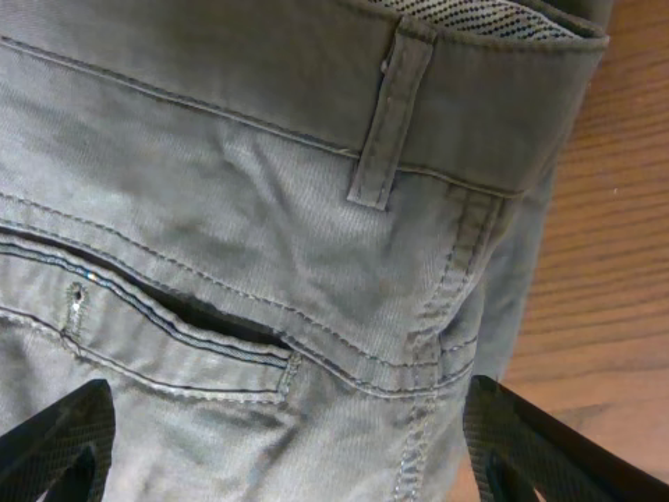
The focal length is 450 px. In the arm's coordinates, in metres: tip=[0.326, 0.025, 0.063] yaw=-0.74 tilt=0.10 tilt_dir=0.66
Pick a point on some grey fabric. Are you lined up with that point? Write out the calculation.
Grey fabric: pixel (105, 229)
Spot straight below the gripper: (283, 275)
Gap right in the picture: about -0.067 m
Gap up in the picture: about 0.015 m
Picture right, in the arm's axes = (cos(yaw), sin(yaw)) = (cos(-0.74), sin(-0.74)) = (0.738, -0.674)
Picture up, in the arm's axes = (-sin(yaw), cos(yaw)) = (0.674, 0.738)
Move = gap right * picture right + gap up * picture up = -0.067 * (0.738, -0.674) + 0.015 * (0.674, 0.738) = (-0.039, 0.056) m
Goal = tip + move = (0.326, 0.025) + (-0.039, 0.056) = (0.287, 0.081) m
Distance to move = sqrt((-0.039)^2 + 0.056^2) = 0.068 m
Lined up (within 0.02 m)? 0.068 >= 0.02, so no
